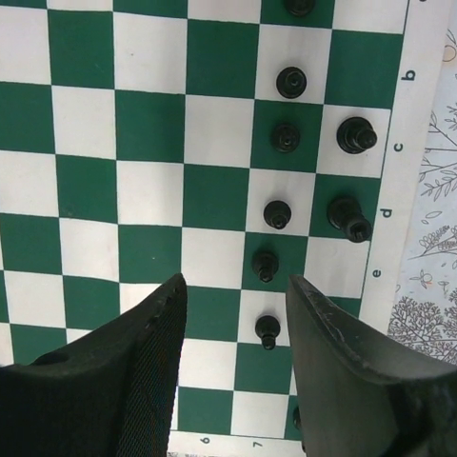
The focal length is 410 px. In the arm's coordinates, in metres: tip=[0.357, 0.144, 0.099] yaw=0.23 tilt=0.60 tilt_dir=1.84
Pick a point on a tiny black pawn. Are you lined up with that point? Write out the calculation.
Tiny black pawn: pixel (292, 81)
Going straight down, the gripper lands at: (243, 221)
Offset right in the image ≈ 0.025 m
Offset up in the image ≈ 0.075 m
Image right, in the arm's axes = (cos(yaw), sin(yaw)) = (cos(0.23), sin(0.23)) = (0.974, 0.228)
Image up, in the arm's axes = (-sin(yaw), cos(yaw)) = (-0.228, 0.974)
Move = offset right × image right + offset up × image up = 0.025 × (0.974, 0.228) + 0.075 × (-0.228, 0.974) = (0.007, 0.079) m
Goal = tip + move = (0.357, 0.144) + (0.007, 0.079) = (0.364, 0.223) m
Distance to move = √(0.007² + 0.079²) = 0.079 m
Lined up (within 0.02 m)? 0.079 ≥ 0.02, so no
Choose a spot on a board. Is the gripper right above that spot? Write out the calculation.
Board: pixel (124, 104)
Going straight down, the gripper lands at: (243, 221)
Offset right in the image ≈ -0.064 m
Offset up in the image ≈ 0.066 m
Image right, in the arm's axes = (cos(yaw), sin(yaw)) = (cos(0.23), sin(0.23)) = (0.974, 0.228)
Image up, in the arm's axes = (-sin(yaw), cos(yaw)) = (-0.228, 0.974)
Move = offset right × image right + offset up × image up = -0.064 × (0.974, 0.228) + 0.066 × (-0.228, 0.974) = (-0.077, 0.050) m
Goal = tip + move = (0.357, 0.144) + (-0.077, 0.050) = (0.280, 0.194) m
Distance to move = √((-0.077)² + 0.050²) = 0.092 m
Lined up (within 0.02 m)? 0.092 ≥ 0.02, so no
